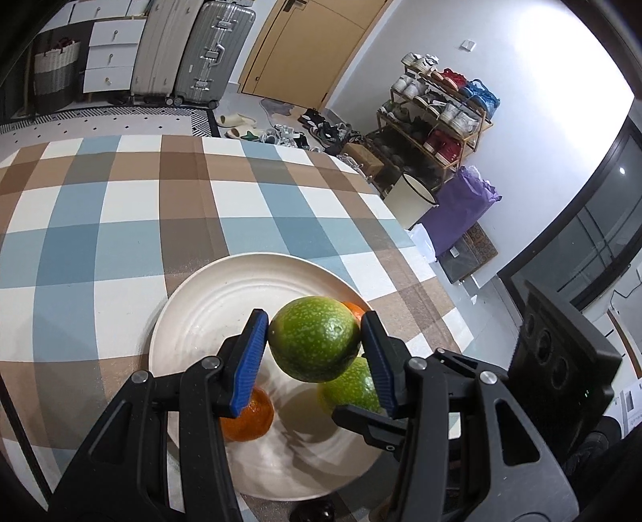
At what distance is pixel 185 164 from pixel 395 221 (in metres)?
0.357

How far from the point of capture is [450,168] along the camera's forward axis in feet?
4.107

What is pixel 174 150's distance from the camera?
27.5cm

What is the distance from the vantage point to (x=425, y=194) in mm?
1257

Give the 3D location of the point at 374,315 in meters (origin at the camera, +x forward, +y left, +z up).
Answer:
(0.115, -0.029, -0.031)

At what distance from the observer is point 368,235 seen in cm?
35.7

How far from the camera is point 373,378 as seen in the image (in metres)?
0.091

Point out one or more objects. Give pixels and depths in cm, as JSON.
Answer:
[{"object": "small orange mandarin", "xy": [251, 420], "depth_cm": 11.1}]

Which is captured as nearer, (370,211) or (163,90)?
(370,211)

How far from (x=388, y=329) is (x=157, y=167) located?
0.331 metres

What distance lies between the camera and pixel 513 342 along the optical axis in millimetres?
1373

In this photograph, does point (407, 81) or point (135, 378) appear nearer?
point (135, 378)

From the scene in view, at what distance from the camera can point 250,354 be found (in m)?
0.090

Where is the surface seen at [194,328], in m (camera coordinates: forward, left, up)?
(0.156, 0.085, -0.055)

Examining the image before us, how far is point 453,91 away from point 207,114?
1.494m

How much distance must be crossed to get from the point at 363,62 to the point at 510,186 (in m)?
1.784

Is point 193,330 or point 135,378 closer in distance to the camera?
point 135,378

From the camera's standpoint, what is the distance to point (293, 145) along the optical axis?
123.0 centimetres
